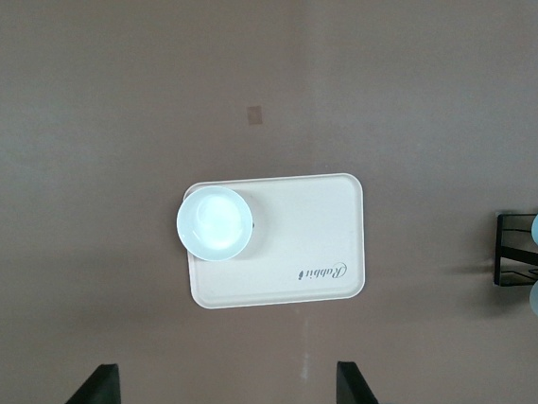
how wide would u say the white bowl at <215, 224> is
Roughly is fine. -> I'd say 12 centimetres.
